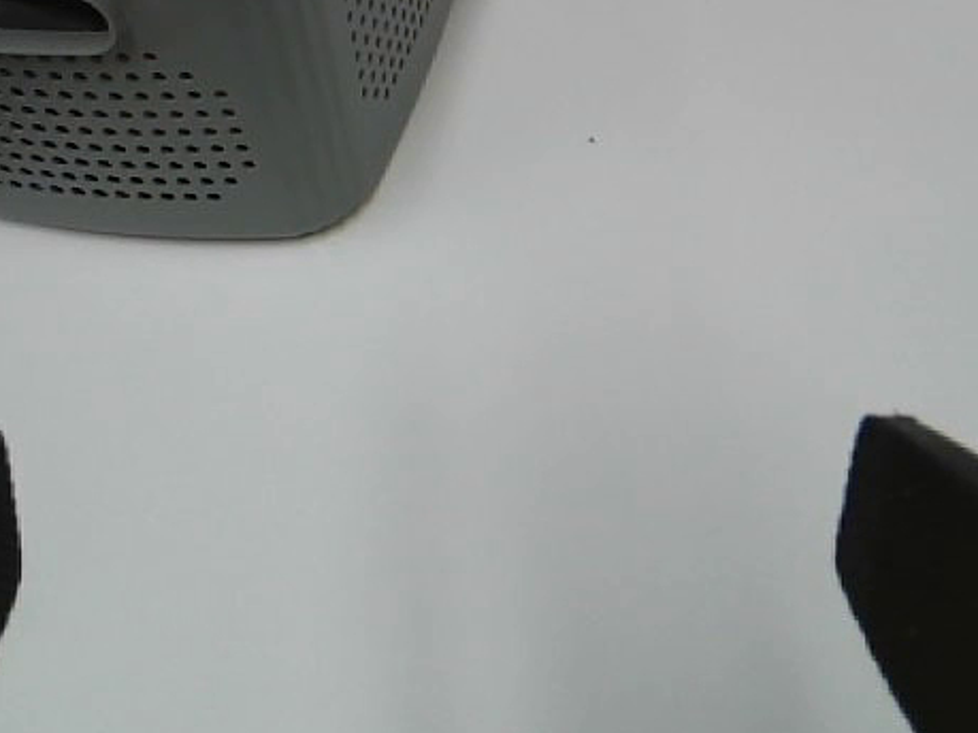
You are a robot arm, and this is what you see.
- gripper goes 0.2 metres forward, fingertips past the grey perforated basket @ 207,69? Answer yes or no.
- No.
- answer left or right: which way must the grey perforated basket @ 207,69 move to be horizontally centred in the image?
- Right.
